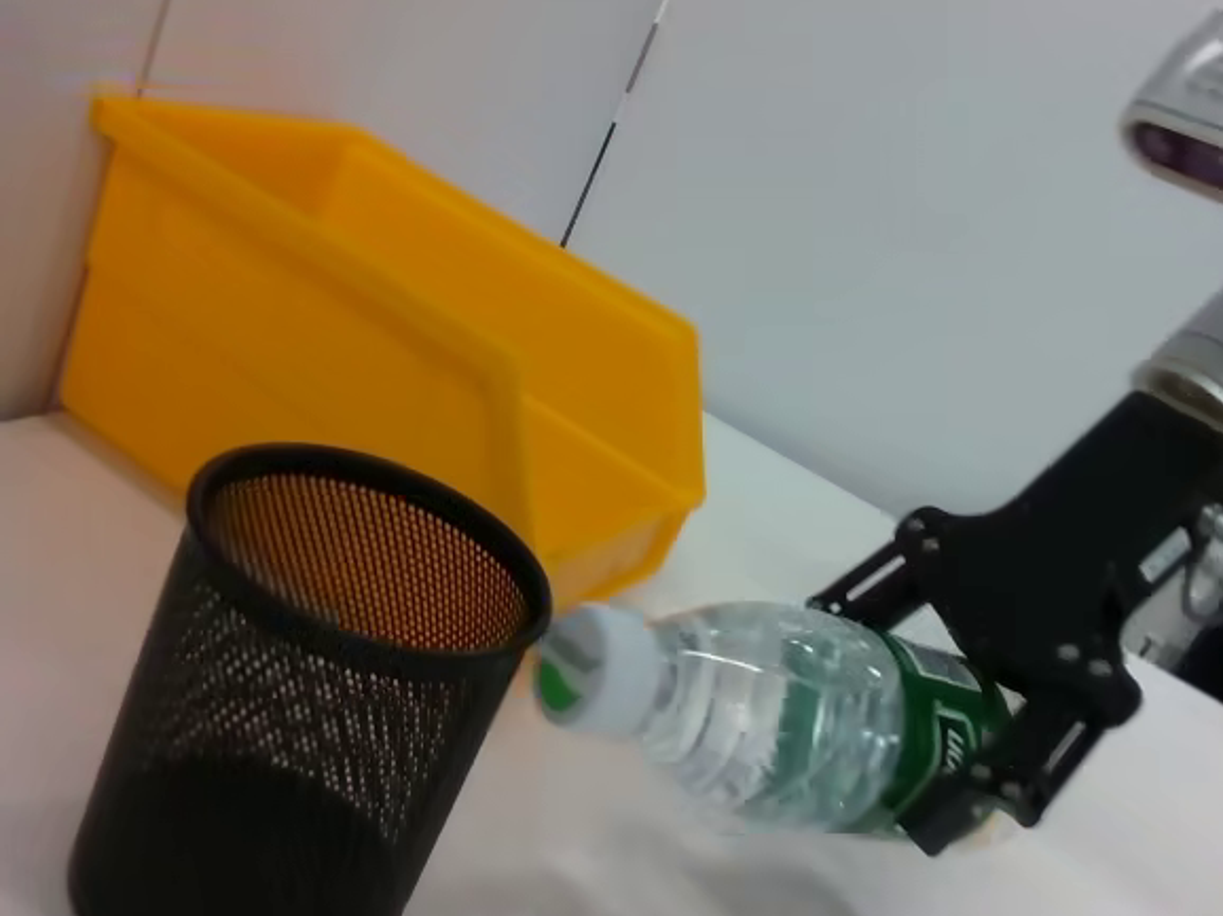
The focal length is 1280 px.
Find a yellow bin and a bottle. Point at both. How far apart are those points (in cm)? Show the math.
Yellow bin: pixel (293, 286), depth: about 42.7 cm
Bottle: pixel (792, 716), depth: about 31.8 cm
Difference across the image: about 19.6 cm
Depth difference = 42.7 - 31.8 = 10.9 cm
Total distance = sqrt(difference across the image^2 + depth difference^2) = sqrt(19.6^2 + 10.9^2) = 22.4 cm
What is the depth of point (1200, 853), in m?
0.58
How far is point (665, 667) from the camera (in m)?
0.31
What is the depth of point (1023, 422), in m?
0.81
